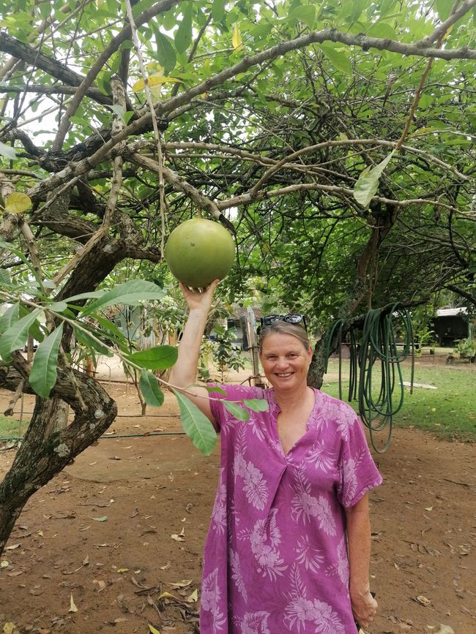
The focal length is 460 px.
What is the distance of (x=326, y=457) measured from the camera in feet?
4.83

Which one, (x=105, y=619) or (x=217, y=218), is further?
(x=105, y=619)

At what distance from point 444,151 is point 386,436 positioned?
4555mm

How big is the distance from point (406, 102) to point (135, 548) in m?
3.53

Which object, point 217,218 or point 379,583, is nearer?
point 217,218

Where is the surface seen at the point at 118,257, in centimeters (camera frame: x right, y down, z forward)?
(-54, -27, 208)

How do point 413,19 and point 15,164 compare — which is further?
point 15,164

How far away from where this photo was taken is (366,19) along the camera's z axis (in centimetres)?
212

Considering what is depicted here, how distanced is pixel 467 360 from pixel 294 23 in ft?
55.9

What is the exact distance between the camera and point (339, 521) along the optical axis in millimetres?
1502

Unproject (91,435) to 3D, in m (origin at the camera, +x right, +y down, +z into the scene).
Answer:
(-0.55, 0.45, 1.75)

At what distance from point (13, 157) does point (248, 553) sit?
1307mm

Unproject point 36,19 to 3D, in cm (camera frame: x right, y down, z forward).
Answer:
(-93, -137, 213)

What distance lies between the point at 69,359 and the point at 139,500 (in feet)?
8.01

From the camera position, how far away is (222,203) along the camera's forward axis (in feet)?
4.78

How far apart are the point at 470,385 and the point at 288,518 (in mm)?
11632

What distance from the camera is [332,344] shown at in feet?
14.3

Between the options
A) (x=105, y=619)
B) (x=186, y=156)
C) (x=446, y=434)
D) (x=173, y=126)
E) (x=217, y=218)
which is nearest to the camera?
(x=217, y=218)

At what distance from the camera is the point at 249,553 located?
4.86ft

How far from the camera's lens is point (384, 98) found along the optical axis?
9.26ft

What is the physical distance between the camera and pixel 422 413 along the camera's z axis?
26.9 ft

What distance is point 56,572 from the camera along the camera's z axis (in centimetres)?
289

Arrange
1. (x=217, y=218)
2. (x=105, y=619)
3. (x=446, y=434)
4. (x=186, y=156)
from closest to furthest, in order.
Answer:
(x=217, y=218) < (x=186, y=156) < (x=105, y=619) < (x=446, y=434)
